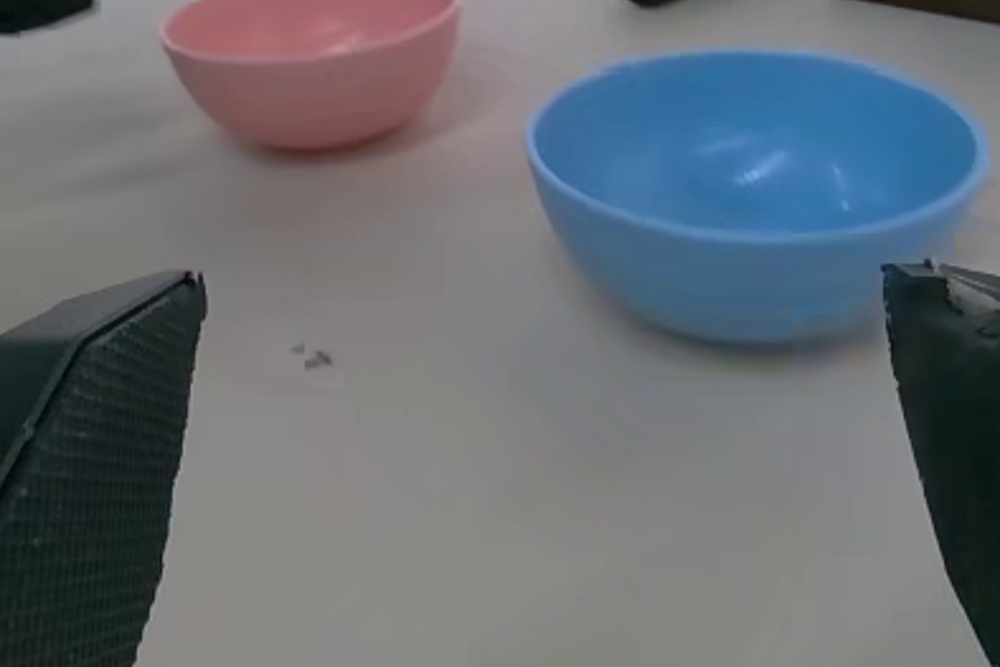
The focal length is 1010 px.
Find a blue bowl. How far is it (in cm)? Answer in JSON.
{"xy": [757, 186], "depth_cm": 34.1}
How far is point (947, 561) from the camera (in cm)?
8.8
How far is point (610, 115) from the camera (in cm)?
33.1
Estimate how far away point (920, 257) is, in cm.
24.7
